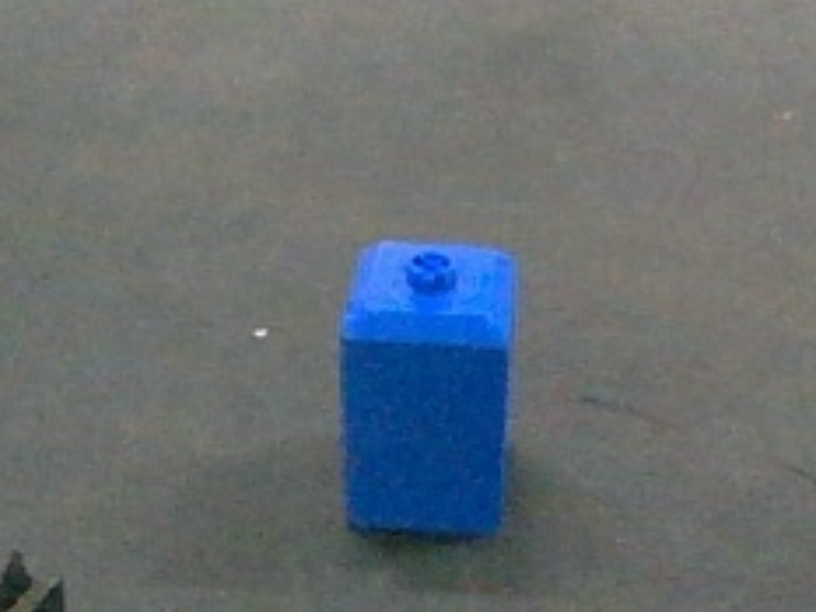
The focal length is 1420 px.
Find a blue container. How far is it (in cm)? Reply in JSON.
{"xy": [429, 306], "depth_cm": 37.1}
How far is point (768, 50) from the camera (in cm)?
72.9
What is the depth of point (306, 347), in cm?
47.4
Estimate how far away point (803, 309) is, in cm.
51.3
